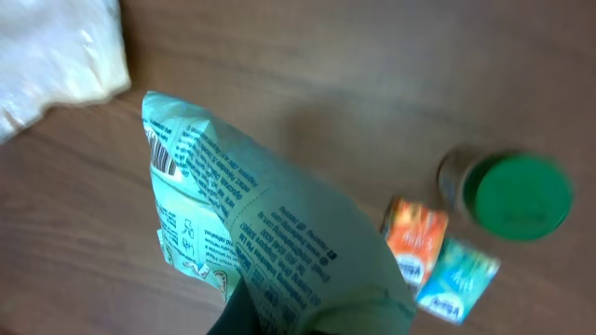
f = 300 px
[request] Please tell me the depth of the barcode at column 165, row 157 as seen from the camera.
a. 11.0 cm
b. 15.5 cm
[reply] a
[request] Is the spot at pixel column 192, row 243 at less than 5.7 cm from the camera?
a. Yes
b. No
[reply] b
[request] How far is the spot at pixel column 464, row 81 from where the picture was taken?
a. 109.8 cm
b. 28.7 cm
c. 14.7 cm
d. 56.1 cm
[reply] b
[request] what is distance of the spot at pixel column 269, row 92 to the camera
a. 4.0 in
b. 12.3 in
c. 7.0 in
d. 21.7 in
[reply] b
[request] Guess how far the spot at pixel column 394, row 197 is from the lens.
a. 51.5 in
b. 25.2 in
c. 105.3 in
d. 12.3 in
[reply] d
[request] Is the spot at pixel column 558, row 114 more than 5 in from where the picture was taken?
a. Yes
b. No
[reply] a
